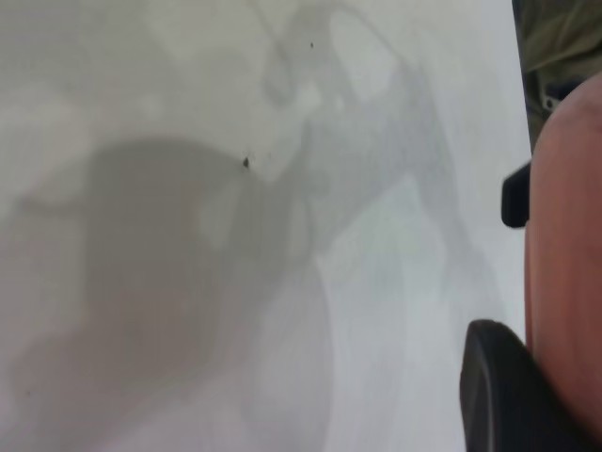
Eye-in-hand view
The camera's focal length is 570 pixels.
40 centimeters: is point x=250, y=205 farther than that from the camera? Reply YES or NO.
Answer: NO
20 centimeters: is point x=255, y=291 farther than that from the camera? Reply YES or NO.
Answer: YES
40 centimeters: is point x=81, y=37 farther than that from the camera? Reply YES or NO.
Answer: NO
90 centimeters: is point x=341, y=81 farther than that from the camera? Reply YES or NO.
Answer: NO
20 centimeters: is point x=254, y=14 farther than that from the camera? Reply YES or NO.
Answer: YES
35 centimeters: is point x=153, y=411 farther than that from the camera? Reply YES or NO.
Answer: NO
